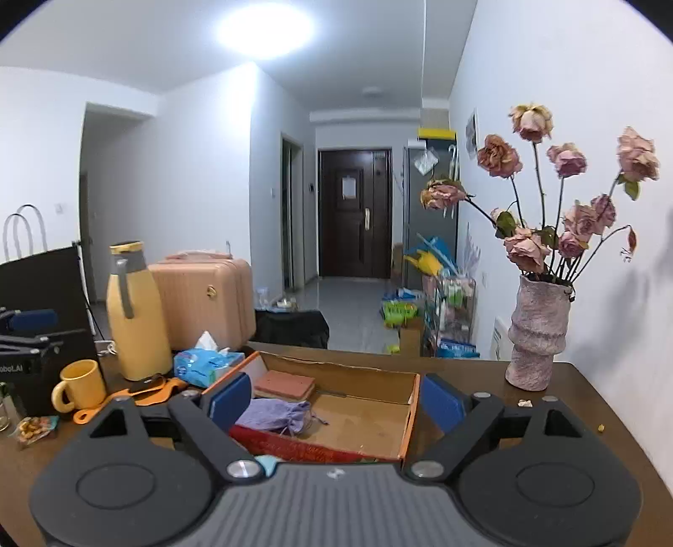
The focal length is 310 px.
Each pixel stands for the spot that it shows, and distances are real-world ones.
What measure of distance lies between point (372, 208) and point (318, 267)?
1303 mm

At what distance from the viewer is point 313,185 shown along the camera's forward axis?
4601 millimetres

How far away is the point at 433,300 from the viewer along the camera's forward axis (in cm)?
245.1

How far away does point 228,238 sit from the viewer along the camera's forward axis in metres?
2.92

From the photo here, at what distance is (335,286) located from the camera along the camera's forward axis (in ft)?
15.28

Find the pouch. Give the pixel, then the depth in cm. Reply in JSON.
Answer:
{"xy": [276, 415], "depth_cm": 47.7}

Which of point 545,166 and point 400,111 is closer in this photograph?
point 545,166

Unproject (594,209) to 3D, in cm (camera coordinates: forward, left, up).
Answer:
(37.1, -42.5, 15.7)

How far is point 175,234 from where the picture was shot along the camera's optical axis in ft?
9.93

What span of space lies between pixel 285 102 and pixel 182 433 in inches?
162.56

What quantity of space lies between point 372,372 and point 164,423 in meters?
0.51

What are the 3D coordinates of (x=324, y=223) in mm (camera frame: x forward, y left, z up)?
(4902, 218, 1290)

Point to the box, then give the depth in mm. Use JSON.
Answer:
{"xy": [410, 421], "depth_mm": 409}

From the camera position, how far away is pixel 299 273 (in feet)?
14.34

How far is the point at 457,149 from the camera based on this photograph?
264.8cm

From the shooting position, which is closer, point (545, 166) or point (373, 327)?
point (545, 166)

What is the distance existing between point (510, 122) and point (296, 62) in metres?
2.45

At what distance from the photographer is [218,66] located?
2320 millimetres

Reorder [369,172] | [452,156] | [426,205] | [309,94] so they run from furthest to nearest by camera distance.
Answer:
[369,172] > [309,94] > [452,156] > [426,205]
